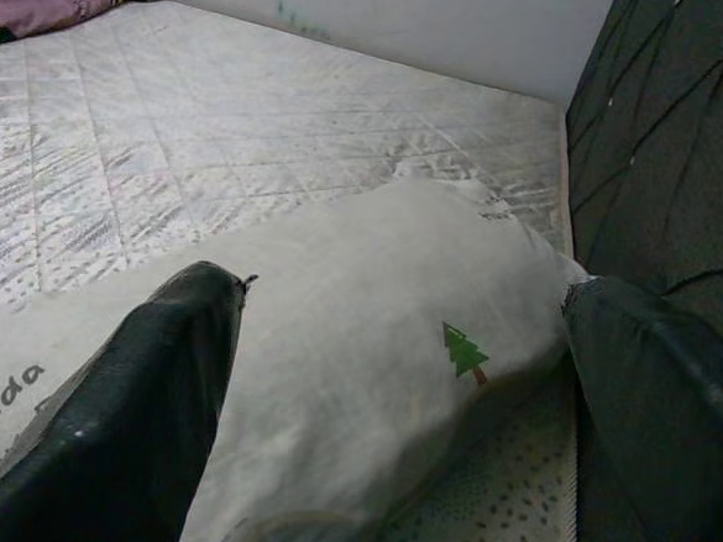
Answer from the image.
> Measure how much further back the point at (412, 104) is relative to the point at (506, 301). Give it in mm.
714 mm
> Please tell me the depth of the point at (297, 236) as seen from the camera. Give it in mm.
490 mm
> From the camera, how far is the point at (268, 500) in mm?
316 mm
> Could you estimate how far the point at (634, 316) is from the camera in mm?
78 mm
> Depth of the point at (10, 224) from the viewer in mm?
674 mm
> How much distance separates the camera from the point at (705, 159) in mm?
455 mm
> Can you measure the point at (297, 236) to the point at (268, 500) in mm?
248 mm
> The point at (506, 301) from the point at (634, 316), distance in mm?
409 mm
